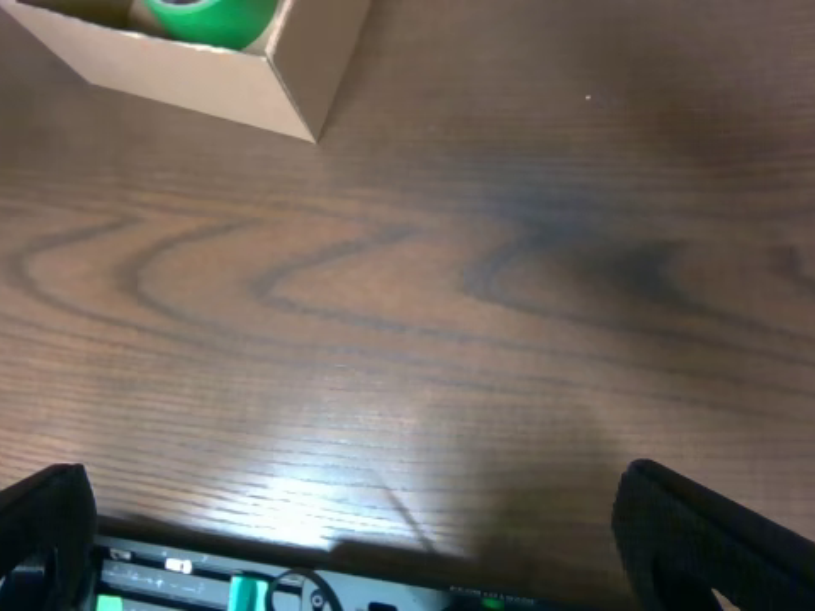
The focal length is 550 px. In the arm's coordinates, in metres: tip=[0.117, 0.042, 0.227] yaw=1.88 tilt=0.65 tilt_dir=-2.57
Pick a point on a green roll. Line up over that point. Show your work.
Green roll: at (191, 26)
Where the gripper would land: (427, 441)
Gap right in the image ≈ -0.147 m
Gap up in the image ≈ 0.263 m
Image right, in the arm's axes = (cos(yaw), sin(yaw)) = (cos(1.88), sin(1.88)) = (-0.304, 0.953)
Image up, in the arm's axes = (-sin(yaw), cos(yaw)) = (-0.953, -0.304)
Move = gap right × image right + gap up × image up = -0.147 × (-0.304, 0.953) + 0.263 × (-0.953, -0.304) = (-0.206, -0.220) m
Goal = tip + move = (0.117, 0.042) + (-0.206, -0.220) = (-0.089, -0.178) m
Length of the move = √((-0.206)² + (-0.220)²) = 0.301 m
Lined up already (within 0.02 m)? 0.301 ≥ 0.02, so no
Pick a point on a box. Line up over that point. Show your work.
Box: at (265, 85)
Where the gripper would land: (427, 441)
Gap right in the image ≈ -0.083 m
Gap up in the image ≈ 0.194 m
Image right, in the arm's axes = (cos(yaw), sin(yaw)) = (cos(1.88), sin(1.88)) = (-0.304, 0.953)
Image up, in the arm's axes = (-sin(yaw), cos(yaw)) = (-0.953, -0.304)
Move = gap right × image right + gap up × image up = -0.083 × (-0.304, 0.953) + 0.194 × (-0.953, -0.304) = (-0.160, -0.138) m
Goal = tip + move = (0.117, 0.042) + (-0.160, -0.138) = (-0.043, -0.096) m
Length of the move = √((-0.160)² + (-0.138)²) = 0.211 m
Lined up already (within 0.02 m)? 0.211 ≥ 0.02, so no
